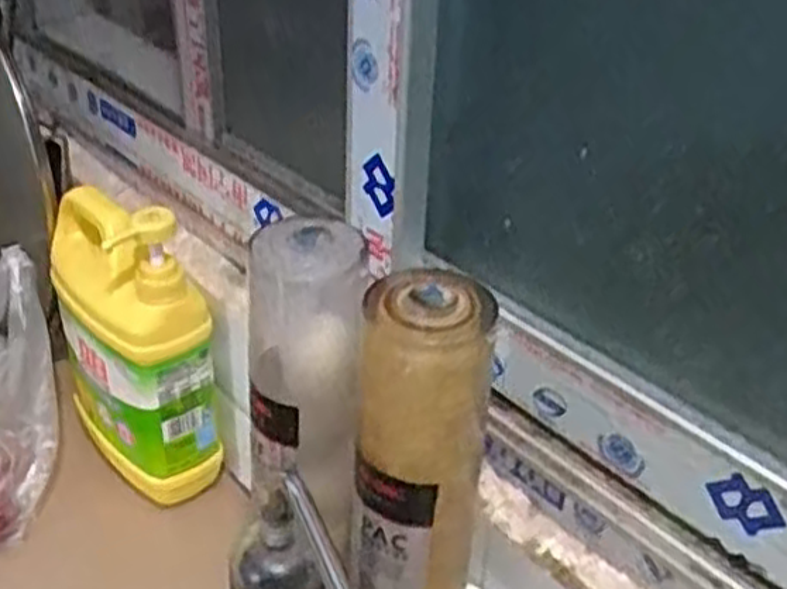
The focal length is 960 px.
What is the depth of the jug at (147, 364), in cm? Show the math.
Edges: (101, 191), (160, 505)
Physical size: about 23.4 cm
Size in the image = sqrt((160 - 101)^2 + (505 - 191)^2) = 319 px
Depth = focal length * physical size / size in the image = 960 * 23.4 / 319 = 70.4 cm
